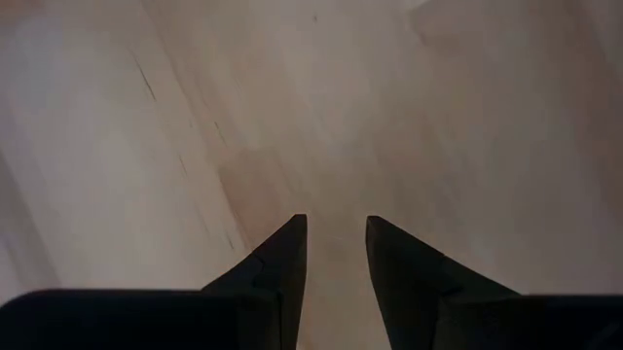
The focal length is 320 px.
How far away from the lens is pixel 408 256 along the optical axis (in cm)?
7.4

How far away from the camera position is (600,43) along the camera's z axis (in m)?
0.097

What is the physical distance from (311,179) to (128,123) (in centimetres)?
8.5

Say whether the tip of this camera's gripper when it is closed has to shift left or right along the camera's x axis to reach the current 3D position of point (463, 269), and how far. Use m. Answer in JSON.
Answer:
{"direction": "right", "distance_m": 0.022}

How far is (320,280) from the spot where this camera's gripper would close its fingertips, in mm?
26

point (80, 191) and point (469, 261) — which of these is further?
point (80, 191)

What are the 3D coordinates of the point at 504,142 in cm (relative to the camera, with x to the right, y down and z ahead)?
(6.4, -1.2, 10.5)

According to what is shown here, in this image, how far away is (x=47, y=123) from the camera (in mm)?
146

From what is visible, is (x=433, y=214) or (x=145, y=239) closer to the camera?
(x=433, y=214)

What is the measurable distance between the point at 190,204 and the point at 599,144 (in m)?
0.149

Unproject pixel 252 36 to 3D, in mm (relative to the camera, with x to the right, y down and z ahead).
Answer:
(-24, -55, 121)

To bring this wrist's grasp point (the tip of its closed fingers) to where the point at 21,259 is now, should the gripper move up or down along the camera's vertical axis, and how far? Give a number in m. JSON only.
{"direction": "down", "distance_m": 0.022}

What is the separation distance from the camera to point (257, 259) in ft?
0.234

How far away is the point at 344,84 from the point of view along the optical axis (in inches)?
4.53

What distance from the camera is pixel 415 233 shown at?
11.4 cm

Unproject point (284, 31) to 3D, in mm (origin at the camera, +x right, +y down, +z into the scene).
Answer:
(-11, -55, 118)

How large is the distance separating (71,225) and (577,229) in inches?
8.16

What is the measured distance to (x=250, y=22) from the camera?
0.396 ft

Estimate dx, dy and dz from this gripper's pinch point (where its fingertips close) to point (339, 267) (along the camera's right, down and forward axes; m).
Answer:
(0.000, 0.015, 0.012)

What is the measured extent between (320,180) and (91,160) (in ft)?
0.352

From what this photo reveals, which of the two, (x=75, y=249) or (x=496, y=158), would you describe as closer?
(x=496, y=158)

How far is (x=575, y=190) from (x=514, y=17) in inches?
2.35

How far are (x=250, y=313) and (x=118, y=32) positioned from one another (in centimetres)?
14.6

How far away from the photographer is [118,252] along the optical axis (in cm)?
14.4

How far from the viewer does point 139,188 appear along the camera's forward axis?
0.453ft
